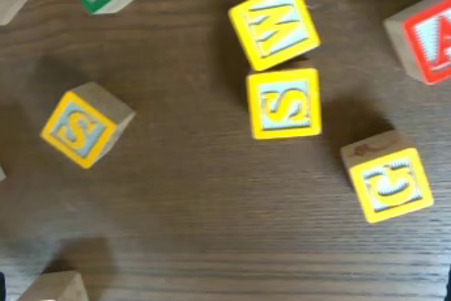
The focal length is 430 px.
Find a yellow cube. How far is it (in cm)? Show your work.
Pixel: (272, 18)
Endpoints: (240, 42), (307, 12)
Apparent span = sqrt((307 - 240)^2 + (42 - 12)^2) = 73 px
True span: about 3.1 cm
Depth = focal length * true span / apparent span = 430 * 3.1 / 73 = 18.3 cm
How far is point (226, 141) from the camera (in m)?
0.234
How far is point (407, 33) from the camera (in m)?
0.176
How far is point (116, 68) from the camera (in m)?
0.233
